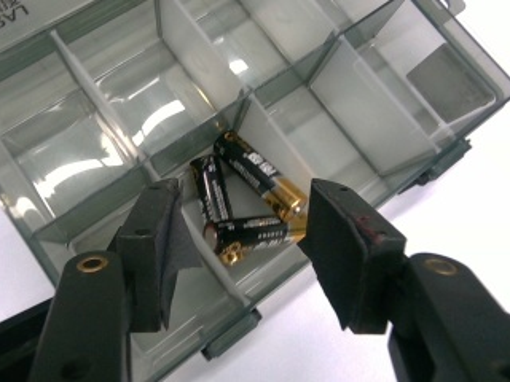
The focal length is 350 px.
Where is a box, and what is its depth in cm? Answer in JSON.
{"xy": [82, 128], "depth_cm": 16.8}
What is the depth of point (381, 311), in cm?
7.4
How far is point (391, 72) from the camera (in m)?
0.187
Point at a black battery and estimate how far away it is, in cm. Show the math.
Pixel: (206, 166)
Edges: (198, 192), (224, 185)
Size in pixels = √((224 − 198)² + (192 − 185)²) = 27 px
Real size ≈ 1.2 cm
Depth = focal length × real size / size in pixels = 350 × 1.2 / 27 = 15.6 cm
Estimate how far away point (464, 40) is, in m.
0.152
